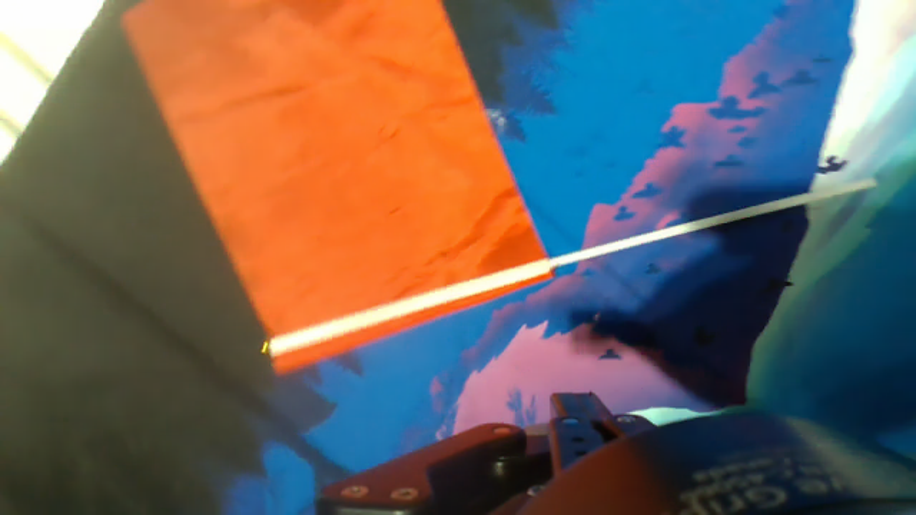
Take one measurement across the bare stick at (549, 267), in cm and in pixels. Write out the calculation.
Physical span ≈ 39.7 cm
Edge pixels: (267, 348), (861, 178)
Apparent span = √((861 − 267)² + (348 − 178)²) = 618 px
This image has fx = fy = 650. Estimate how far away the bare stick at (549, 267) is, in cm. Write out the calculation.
Distance = focal length × physical span / apparent span = 650 × 39.7 / 618 = 41.8 cm
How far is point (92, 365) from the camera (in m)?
0.471
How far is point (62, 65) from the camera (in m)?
0.440
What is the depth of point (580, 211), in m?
0.412
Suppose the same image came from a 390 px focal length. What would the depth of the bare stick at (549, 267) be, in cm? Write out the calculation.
Distance = focal length × physical span / apparent span = 390 × 39.7 / 618 = 25.1 cm
